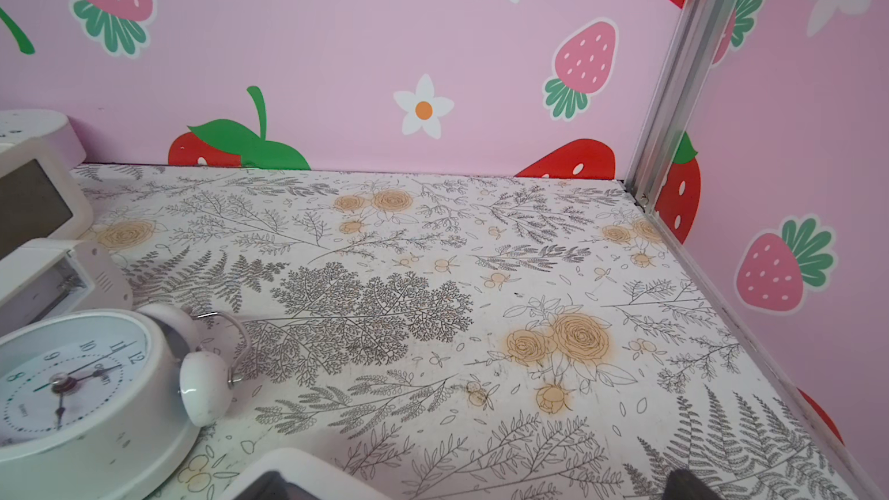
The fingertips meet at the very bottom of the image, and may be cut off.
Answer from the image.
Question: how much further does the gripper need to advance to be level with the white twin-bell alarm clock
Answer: 52 mm

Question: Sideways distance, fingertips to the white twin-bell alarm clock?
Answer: left by 165 mm

